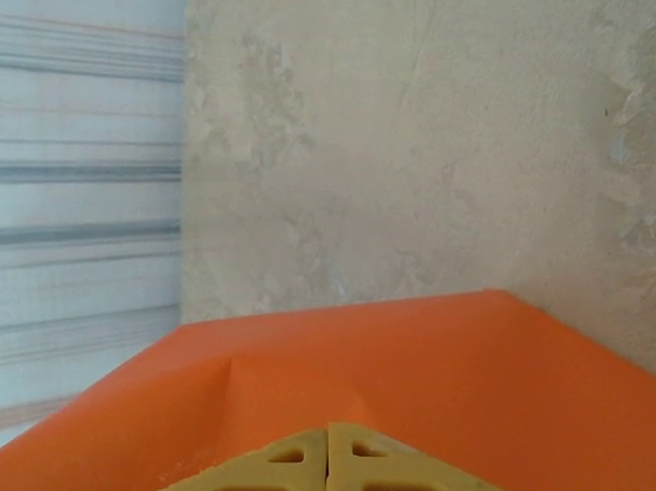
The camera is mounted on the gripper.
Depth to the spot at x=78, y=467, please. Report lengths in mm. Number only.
126
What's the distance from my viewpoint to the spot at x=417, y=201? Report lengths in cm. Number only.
29
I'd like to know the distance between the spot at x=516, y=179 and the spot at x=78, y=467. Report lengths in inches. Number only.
8
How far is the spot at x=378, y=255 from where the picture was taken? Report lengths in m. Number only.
0.32
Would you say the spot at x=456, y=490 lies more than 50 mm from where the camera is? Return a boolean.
true
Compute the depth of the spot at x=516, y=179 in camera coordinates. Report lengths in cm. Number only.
23
